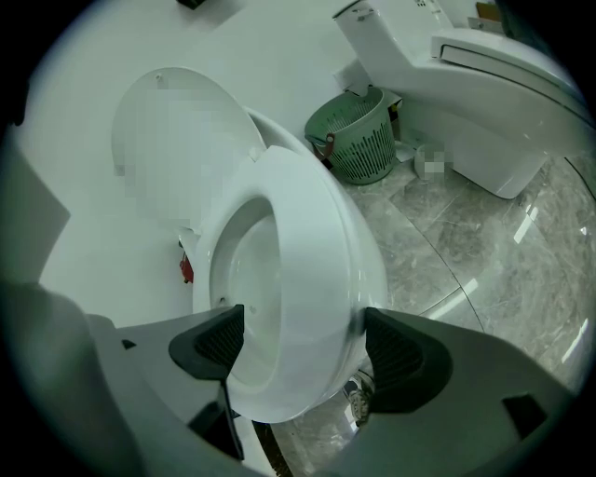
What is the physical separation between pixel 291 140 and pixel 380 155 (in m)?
0.416

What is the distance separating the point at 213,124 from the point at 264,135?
0.116m

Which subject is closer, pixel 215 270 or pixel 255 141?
pixel 255 141

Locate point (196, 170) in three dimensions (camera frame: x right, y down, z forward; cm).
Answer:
(-25.3, -16.5, 27.8)

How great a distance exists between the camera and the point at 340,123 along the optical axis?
0.590 meters

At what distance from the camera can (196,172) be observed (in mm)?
280

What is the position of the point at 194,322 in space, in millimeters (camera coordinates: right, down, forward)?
(-48, 37, 49)

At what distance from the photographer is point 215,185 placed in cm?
30.9

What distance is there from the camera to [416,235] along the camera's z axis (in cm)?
41.1

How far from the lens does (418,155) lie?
401 mm

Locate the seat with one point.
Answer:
(312, 234)

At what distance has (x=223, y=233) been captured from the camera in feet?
1.013

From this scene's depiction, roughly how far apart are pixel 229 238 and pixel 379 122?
56.5cm

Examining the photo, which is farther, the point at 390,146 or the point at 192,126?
the point at 390,146

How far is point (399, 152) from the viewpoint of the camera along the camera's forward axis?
1.727ft

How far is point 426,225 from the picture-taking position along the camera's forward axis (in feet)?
1.298

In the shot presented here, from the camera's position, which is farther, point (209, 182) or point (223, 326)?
point (209, 182)

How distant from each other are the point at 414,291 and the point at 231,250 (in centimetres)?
56.2
